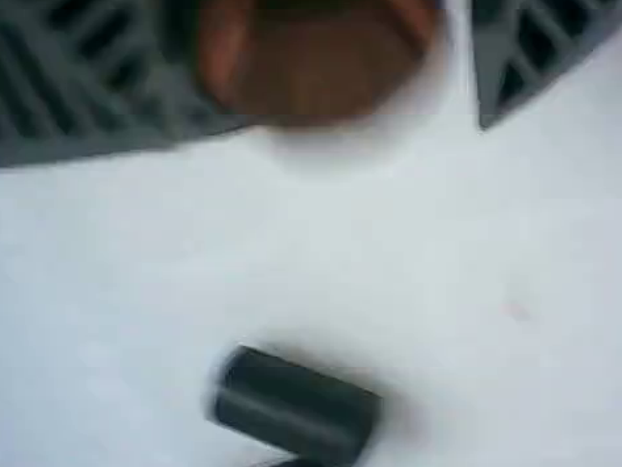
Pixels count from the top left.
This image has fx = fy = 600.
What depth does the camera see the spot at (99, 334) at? 203 millimetres
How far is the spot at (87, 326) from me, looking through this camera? 202 millimetres
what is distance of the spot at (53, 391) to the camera 189 millimetres
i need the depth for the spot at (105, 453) 189 millimetres
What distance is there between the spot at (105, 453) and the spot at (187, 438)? 28 millimetres
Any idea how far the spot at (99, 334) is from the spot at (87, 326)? 5 millimetres
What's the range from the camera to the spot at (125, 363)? 203 millimetres
